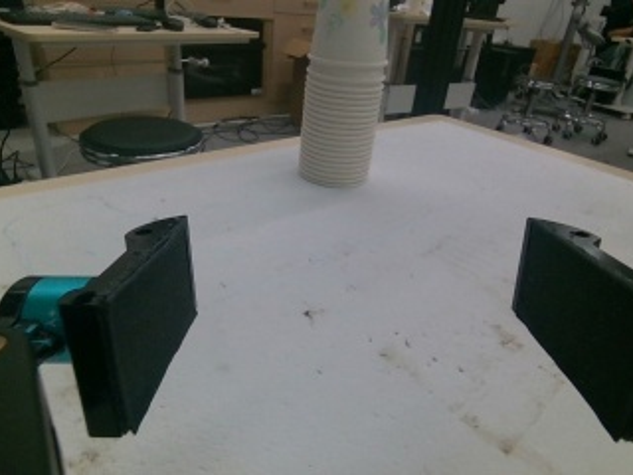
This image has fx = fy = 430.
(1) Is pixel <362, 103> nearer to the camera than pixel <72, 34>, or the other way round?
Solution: Pixel <362, 103>, I think.
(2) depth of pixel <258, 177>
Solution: Its depth is about 42.2 centimetres.
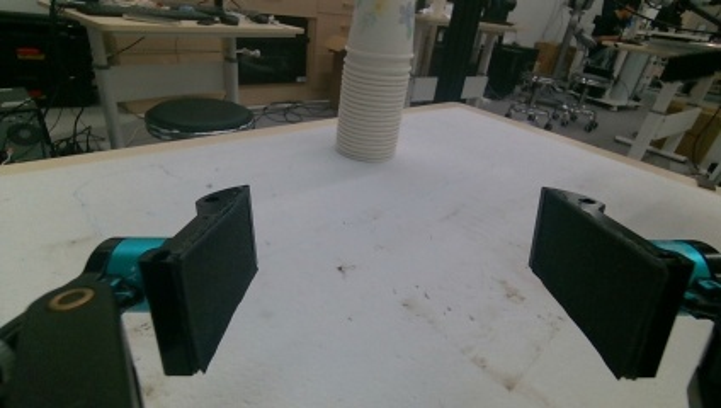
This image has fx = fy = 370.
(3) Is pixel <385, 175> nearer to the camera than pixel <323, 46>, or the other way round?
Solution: Pixel <385, 175>, I think.
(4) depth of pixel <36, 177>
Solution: Its depth is about 30.5 centimetres.
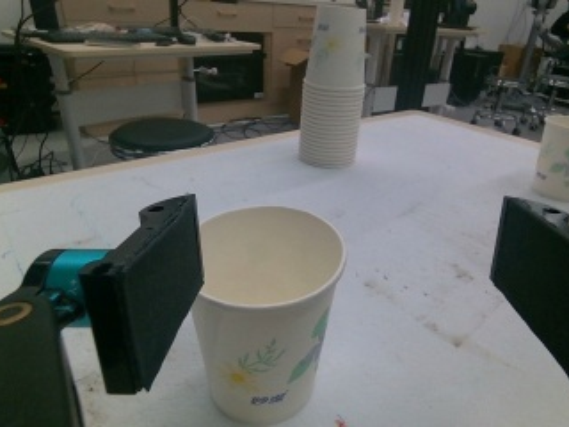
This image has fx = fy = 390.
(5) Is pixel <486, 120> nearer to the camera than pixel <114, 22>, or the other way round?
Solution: Pixel <114, 22>, I think.
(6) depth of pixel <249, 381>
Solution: Its depth is about 15.9 centimetres.
